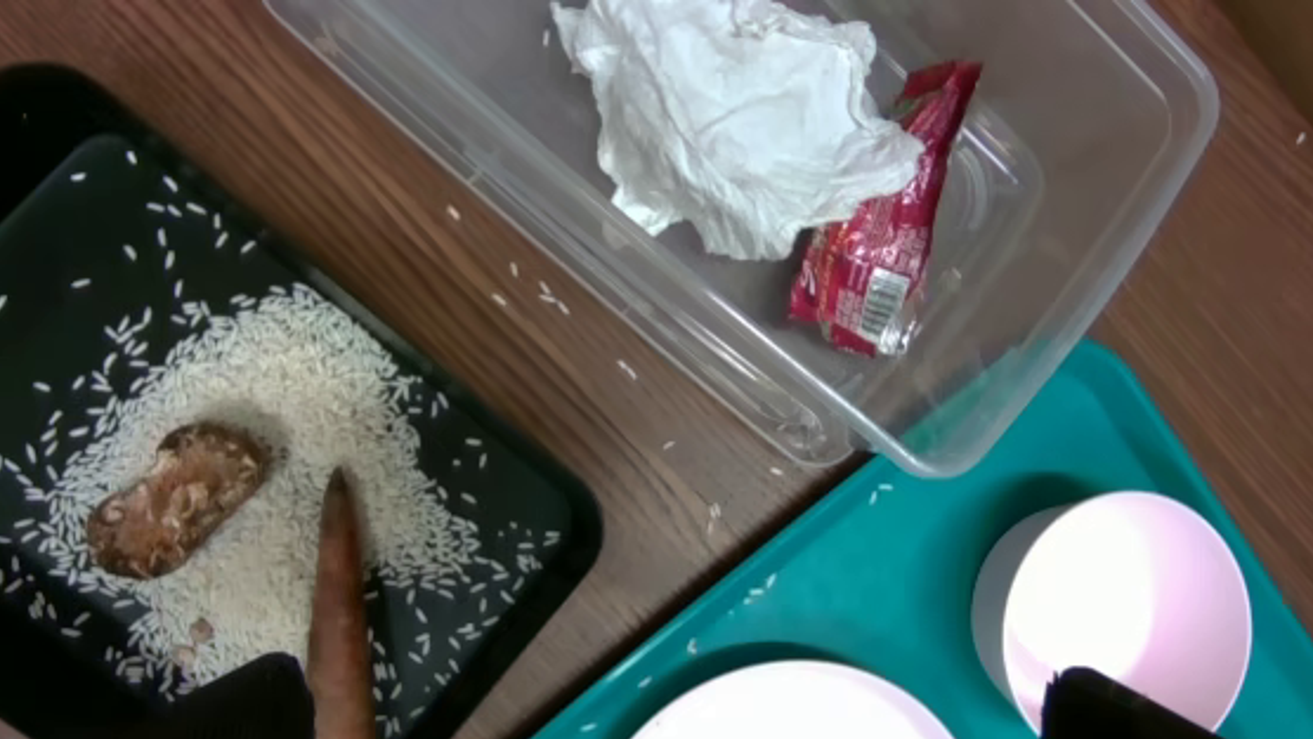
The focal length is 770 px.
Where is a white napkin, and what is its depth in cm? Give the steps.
Position in the image: (749, 142)
Edge pixels: (603, 129), (900, 129)
Size in the image = 900 - 603 = 297 px
True size ≈ 12.3 cm
Depth = focal length × true size / size in the image = 770 × 12.3 / 297 = 31.9 cm
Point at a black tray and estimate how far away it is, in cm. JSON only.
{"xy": [20, 227], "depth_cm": 29.1}
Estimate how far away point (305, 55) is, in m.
0.314
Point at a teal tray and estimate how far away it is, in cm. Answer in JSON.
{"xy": [848, 593], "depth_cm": 35.3}
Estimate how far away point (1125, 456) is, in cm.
37.9
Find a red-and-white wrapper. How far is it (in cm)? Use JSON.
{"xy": [858, 279], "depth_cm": 33.4}
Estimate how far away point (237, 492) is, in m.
0.288
